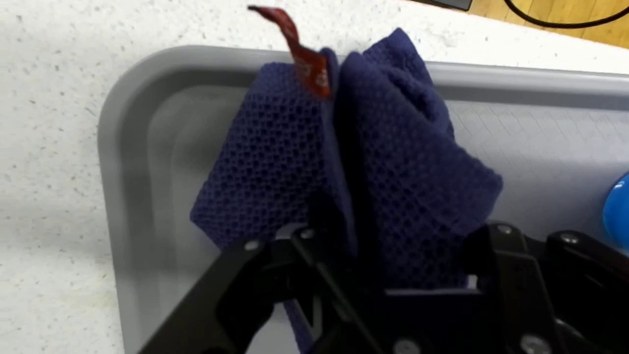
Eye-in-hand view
### Is the camera more than 400 mm away from the gray tray near (x=116, y=148)?
no

### The spot at (x=357, y=80) and the spot at (x=8, y=275): which is further from the camera?
spot at (x=8, y=275)

### Find the depth of the navy cloth near (x=388, y=157). Give it in millimetres. Roughly is fine. Number only.
132

### Estimate depth: the red tag near (x=312, y=69). Give it in millimetres. Roughly is fine. Number only.
144

### What depth would a depth sensor at the camera report for the spot at (x=14, y=153)? Give it in millimetres. Roughly is fine. Number only.
208

### Could you work out the distance between the gray tray near (x=116, y=148) and the spot at (x=8, y=275)? Give it in millimetres. Roughly is fine. Number only.
129

### Depth reading at the spot at (x=582, y=139)? Give it in millimetres. Roughly is fine. Number only.
215

### Which is the far one, the spot at (x=64, y=232) or the spot at (x=406, y=148)?
spot at (x=64, y=232)

